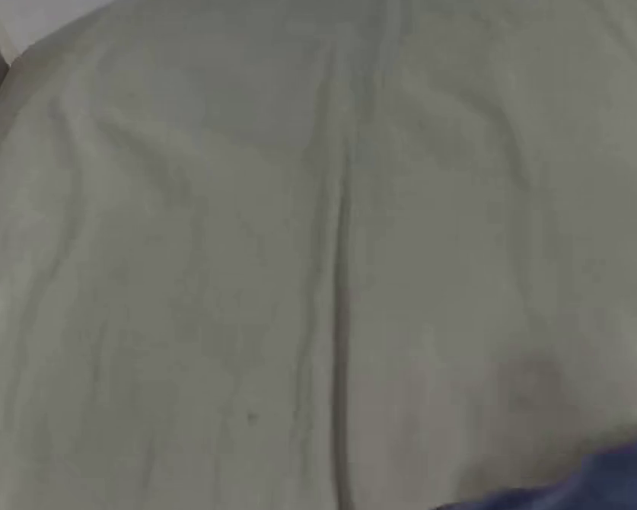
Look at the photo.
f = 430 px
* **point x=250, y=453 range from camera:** 158 mm.
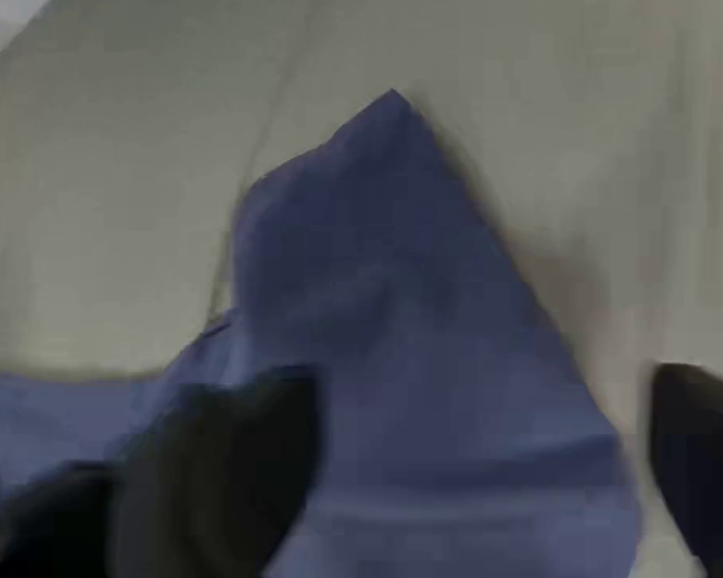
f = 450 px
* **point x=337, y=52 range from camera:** 237 mm.
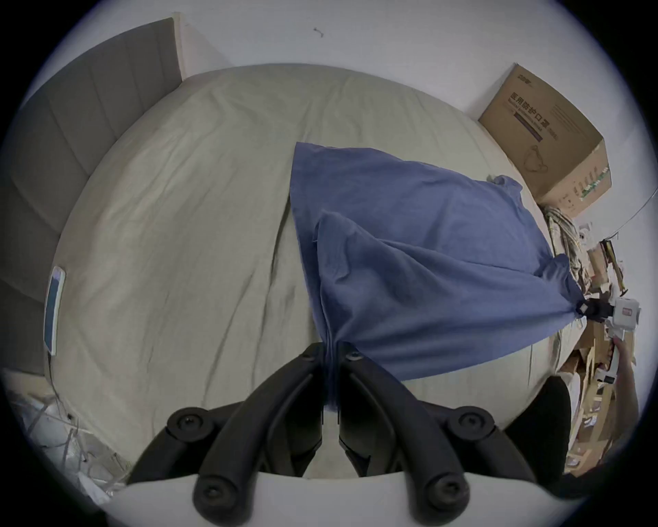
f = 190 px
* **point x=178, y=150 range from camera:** 235 mm.
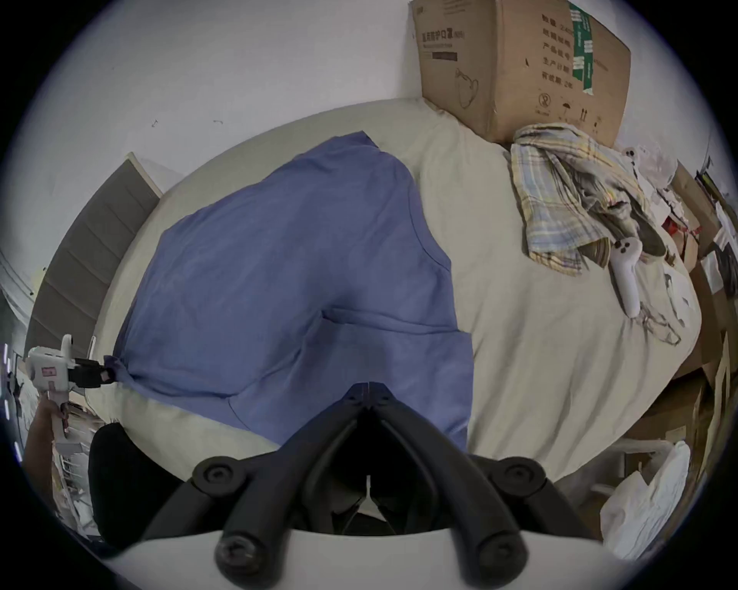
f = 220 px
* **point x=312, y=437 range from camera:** 64 mm.
